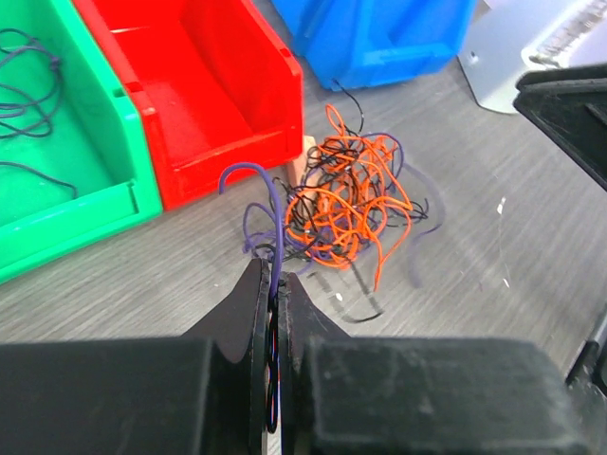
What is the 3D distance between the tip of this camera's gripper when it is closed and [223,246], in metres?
0.15

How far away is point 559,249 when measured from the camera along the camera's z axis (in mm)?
455

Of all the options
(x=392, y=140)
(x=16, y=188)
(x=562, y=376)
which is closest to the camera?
(x=562, y=376)

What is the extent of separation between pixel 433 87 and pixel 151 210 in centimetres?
36.9

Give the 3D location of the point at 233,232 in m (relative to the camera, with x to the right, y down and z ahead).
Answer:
(-0.052, 0.004, 0.303)

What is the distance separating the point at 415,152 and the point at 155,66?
25.9 centimetres

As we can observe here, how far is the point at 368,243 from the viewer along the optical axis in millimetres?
347

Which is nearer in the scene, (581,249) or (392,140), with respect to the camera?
(392,140)

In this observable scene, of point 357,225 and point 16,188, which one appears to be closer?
point 16,188

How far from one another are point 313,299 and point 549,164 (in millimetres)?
383

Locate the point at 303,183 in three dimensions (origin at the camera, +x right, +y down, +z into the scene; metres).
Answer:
(-0.001, -0.035, 0.327)

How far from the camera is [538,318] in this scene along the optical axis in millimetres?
400

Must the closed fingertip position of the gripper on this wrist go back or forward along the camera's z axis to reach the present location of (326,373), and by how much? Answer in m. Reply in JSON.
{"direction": "back", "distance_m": 0.110}

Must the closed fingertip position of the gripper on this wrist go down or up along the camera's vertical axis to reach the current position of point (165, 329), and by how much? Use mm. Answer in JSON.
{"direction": "down", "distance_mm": 46}

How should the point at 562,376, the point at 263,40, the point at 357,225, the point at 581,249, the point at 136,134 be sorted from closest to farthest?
the point at 562,376
the point at 136,134
the point at 263,40
the point at 357,225
the point at 581,249

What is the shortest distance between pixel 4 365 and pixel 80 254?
0.820 feet

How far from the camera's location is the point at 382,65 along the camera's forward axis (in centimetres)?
37.4

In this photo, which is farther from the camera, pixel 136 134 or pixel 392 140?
pixel 392 140

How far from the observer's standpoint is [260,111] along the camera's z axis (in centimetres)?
32.2

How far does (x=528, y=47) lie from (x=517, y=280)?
25.2 cm

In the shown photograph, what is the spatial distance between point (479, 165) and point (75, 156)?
39.4cm

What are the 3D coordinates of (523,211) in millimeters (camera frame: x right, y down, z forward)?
(238, -17, 456)

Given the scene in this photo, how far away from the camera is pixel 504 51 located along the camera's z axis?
47.1 cm

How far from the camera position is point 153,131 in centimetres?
22.7

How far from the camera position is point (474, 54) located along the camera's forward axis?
50.4cm

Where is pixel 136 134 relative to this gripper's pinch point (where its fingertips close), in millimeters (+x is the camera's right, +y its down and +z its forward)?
(-82, -70, 73)

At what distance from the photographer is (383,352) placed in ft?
0.11
